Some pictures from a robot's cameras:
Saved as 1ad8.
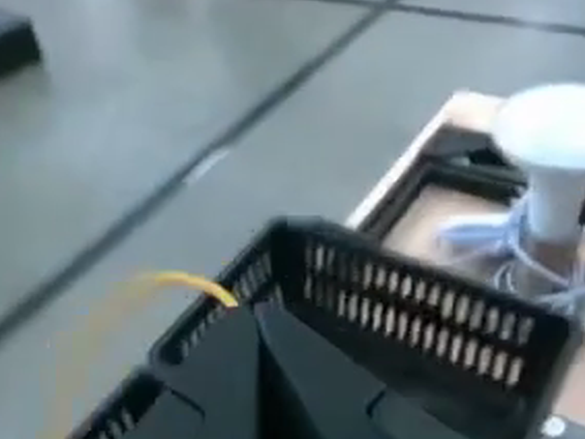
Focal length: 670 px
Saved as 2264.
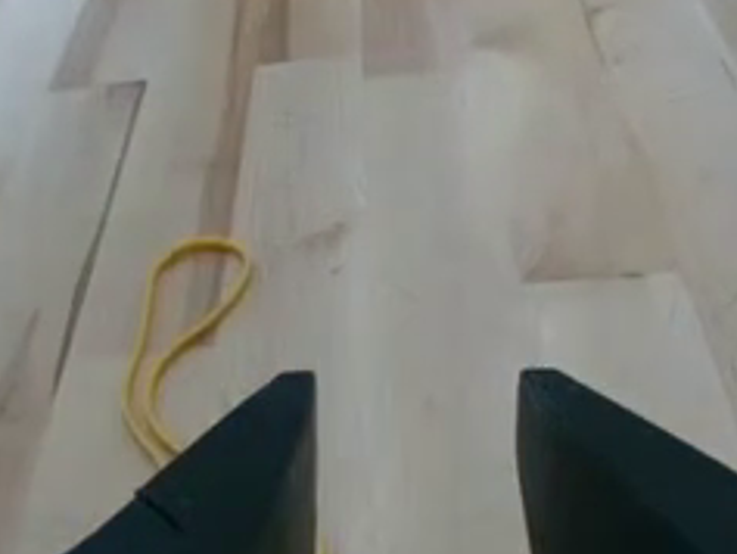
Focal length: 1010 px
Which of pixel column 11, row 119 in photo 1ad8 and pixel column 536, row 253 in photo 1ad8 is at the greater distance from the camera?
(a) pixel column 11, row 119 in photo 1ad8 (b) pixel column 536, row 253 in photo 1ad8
(a)
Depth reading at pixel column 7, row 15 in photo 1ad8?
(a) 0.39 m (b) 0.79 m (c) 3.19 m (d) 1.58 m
(c)
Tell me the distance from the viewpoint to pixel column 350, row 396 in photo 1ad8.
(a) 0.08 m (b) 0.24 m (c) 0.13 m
(a)
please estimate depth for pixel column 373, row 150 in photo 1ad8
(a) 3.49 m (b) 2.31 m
(b)
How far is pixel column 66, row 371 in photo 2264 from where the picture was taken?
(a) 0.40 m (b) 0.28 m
(b)
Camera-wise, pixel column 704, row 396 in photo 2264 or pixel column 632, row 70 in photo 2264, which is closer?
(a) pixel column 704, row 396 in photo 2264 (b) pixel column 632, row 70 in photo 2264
(a)
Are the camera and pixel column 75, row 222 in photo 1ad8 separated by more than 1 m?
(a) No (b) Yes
(b)
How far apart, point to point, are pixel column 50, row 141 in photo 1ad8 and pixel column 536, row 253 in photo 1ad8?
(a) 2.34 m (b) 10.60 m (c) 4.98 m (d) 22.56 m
(a)
